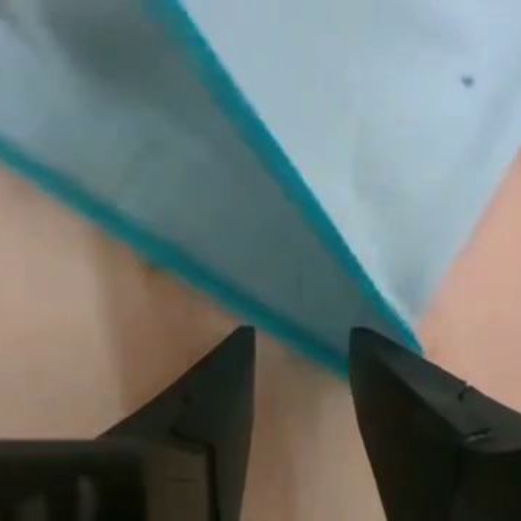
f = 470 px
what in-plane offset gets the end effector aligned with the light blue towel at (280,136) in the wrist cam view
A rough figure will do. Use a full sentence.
You point straight at the light blue towel at (280,136) after moving 0 cm to the left and 4 cm up.
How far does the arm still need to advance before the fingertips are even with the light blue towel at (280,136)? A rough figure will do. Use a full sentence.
The forward offset of the light blue towel at (280,136) from the gripper's fingertips along the gripper's axis is 4 cm.
